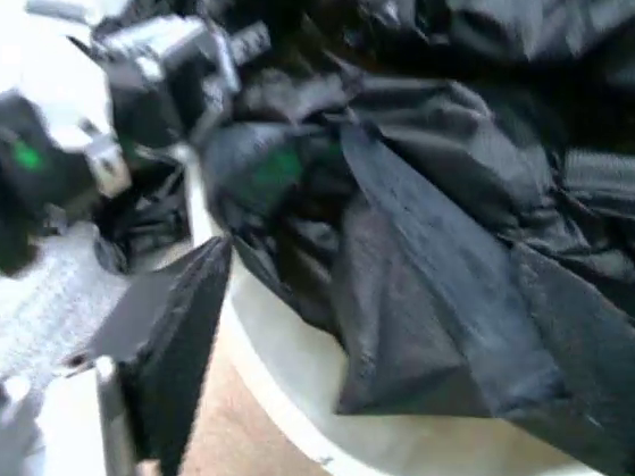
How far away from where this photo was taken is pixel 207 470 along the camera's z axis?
50.4 cm

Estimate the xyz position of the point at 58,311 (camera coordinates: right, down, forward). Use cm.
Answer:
(-48.3, 10.3, 69.0)

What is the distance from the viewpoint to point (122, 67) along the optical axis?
6.55 inches

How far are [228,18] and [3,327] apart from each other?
759mm

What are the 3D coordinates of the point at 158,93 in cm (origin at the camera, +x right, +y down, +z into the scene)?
(-7.3, -4.9, 17.0)

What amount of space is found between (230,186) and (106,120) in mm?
60

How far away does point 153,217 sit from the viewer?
0.684 meters

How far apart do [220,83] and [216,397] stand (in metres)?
0.447

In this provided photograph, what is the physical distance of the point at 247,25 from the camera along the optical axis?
211mm

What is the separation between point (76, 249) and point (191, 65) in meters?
0.734

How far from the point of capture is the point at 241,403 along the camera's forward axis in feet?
1.776

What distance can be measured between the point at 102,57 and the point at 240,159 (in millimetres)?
69

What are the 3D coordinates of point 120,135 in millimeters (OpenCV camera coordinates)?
(-92, -36, 175)

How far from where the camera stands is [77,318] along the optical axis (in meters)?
0.675

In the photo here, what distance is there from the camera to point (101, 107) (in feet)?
0.554

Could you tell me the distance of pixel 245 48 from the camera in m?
0.210

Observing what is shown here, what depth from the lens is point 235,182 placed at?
0.580 feet
